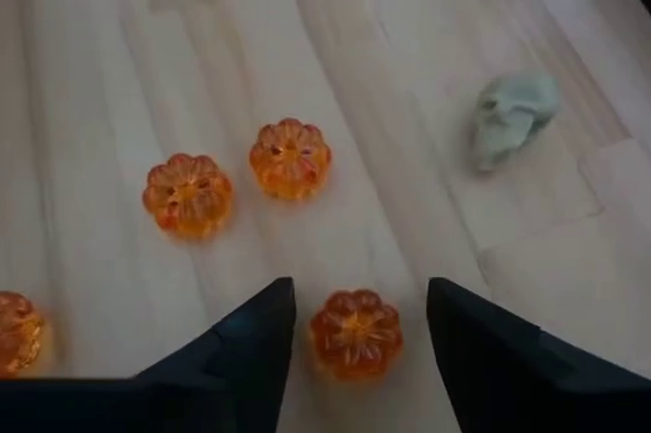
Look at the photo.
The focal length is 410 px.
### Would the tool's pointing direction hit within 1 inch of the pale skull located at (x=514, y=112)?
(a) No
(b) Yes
(a)

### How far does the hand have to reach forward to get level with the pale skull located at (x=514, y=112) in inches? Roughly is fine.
1 inch

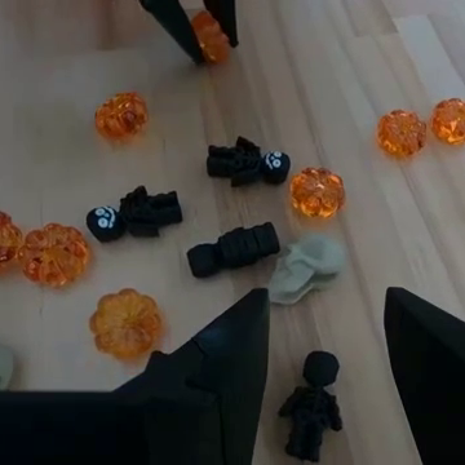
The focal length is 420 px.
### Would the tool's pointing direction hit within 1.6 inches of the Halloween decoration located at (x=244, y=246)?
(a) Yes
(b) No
(a)

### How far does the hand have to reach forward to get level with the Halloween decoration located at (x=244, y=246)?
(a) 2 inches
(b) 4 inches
(a)

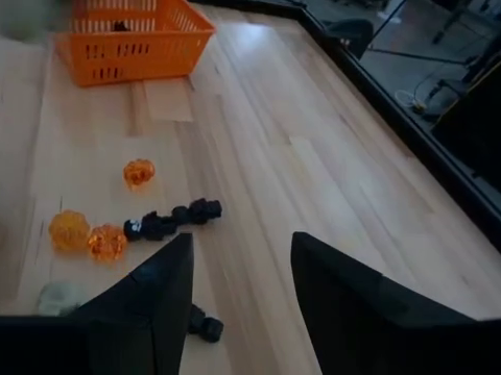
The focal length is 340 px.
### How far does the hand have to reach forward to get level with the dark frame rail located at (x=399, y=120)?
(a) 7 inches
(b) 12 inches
(b)

